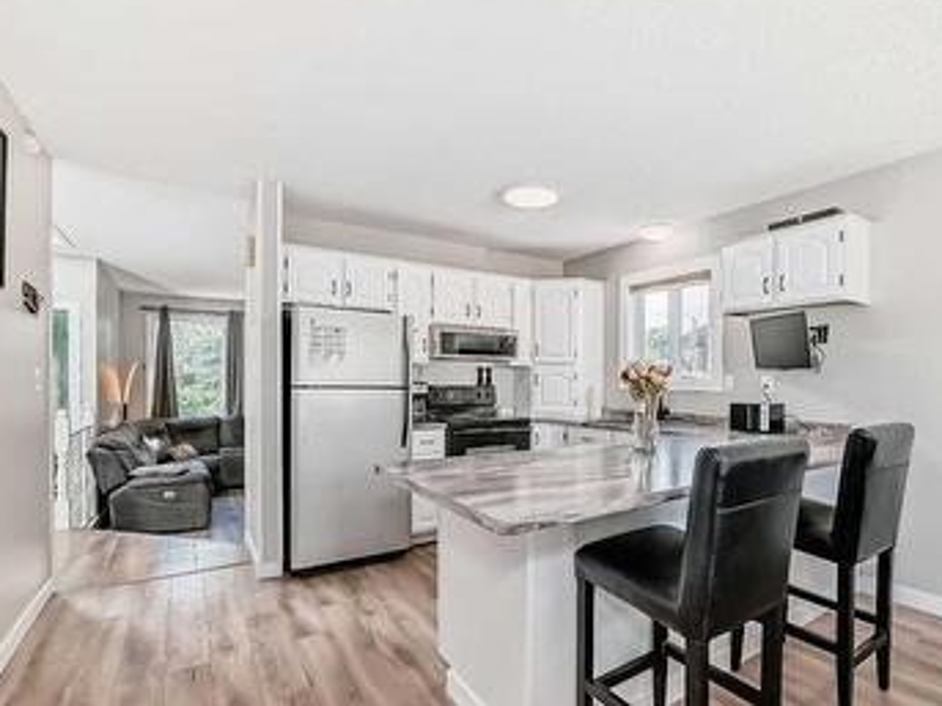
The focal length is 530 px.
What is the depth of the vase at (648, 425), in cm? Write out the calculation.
Opposite edges: (647, 397), (645, 453)
Actual span ≈ 25.5 cm
Apparent span = √((647 - 645)² + (453 - 397)²) = 56 px
Distance = focal length × actual span / apparent span = 530 × 25.5 / 56 = 241.3 cm
